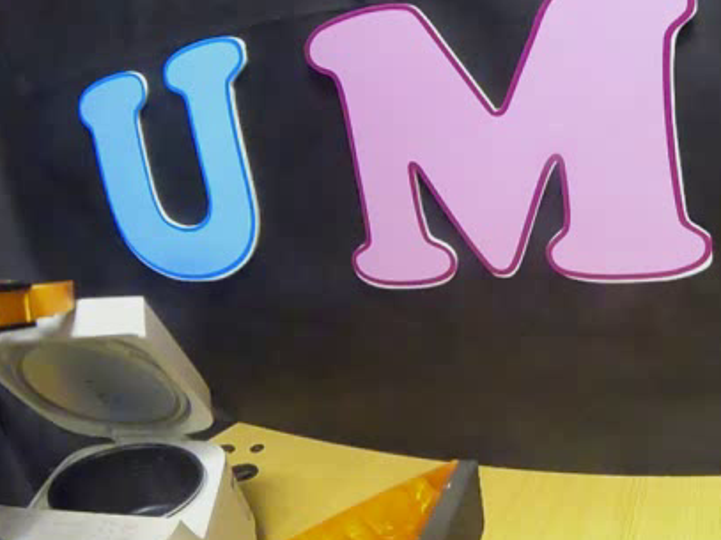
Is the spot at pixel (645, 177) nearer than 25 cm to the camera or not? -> no
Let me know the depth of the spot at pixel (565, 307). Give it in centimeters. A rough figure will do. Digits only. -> 53
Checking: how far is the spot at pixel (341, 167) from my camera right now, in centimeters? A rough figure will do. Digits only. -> 57
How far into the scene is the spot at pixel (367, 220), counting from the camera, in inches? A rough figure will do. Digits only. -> 23
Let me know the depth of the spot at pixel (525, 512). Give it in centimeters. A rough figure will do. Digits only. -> 62
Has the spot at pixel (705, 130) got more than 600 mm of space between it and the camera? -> no
